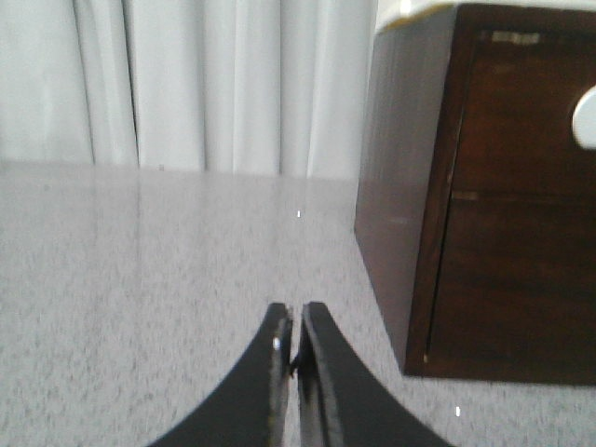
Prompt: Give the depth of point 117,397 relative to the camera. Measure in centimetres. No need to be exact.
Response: 25 cm

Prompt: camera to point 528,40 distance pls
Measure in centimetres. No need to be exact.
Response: 23 cm

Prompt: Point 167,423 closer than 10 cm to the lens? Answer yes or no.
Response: no

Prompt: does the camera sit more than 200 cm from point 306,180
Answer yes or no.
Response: no

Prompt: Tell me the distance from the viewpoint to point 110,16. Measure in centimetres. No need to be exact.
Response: 67 cm

